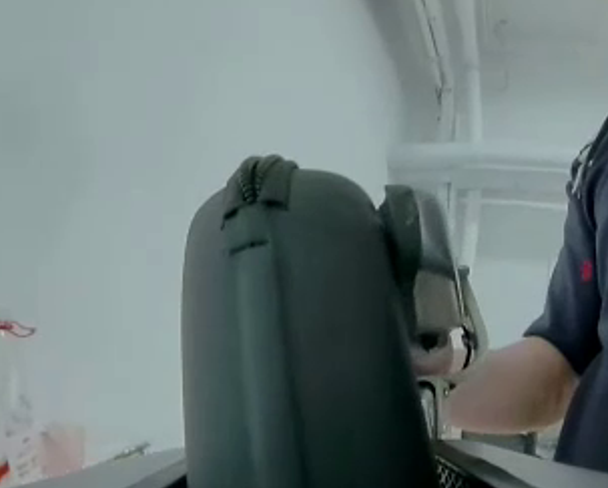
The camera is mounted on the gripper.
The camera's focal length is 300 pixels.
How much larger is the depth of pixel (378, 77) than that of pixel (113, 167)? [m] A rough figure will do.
1.2 m.

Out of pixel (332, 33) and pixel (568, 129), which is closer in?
Pixel (332, 33).

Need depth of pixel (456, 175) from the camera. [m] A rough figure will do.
1.8 m.

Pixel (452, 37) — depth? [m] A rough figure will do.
1.7 m.

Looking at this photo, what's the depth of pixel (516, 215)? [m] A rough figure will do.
1.9 m.

